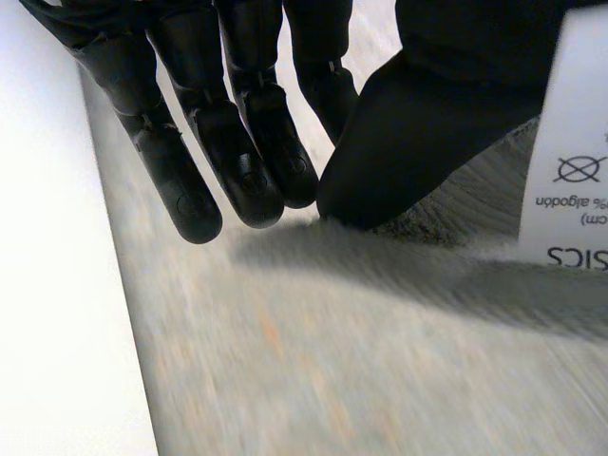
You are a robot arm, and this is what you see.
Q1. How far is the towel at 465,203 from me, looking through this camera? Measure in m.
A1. 0.578 m.

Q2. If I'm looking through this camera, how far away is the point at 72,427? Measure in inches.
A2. 20.9 in.

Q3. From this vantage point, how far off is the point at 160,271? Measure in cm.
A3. 67.1 cm.

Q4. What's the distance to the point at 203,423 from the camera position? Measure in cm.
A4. 54.8 cm.

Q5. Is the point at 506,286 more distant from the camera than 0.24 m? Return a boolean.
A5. True

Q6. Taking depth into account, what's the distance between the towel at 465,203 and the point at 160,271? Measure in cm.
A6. 53.3 cm.

